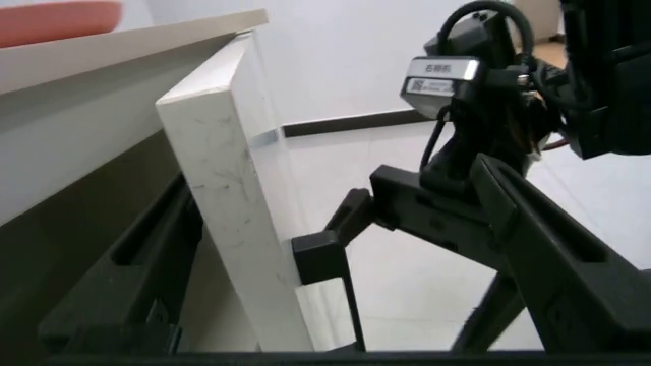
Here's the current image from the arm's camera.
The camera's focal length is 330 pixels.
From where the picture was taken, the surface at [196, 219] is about 0.109m away.
